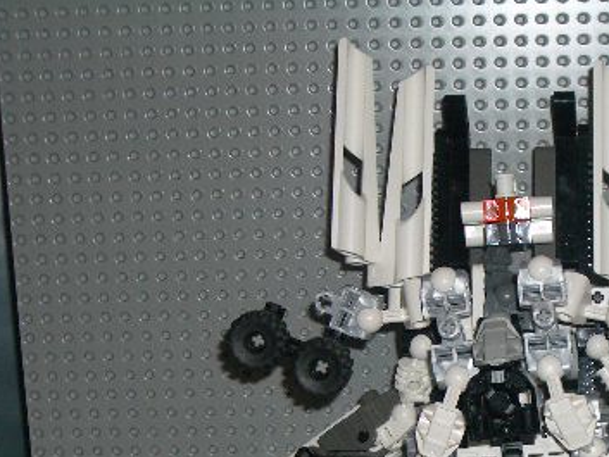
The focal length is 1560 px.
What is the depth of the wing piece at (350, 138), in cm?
57.6
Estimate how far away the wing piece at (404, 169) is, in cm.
57.8
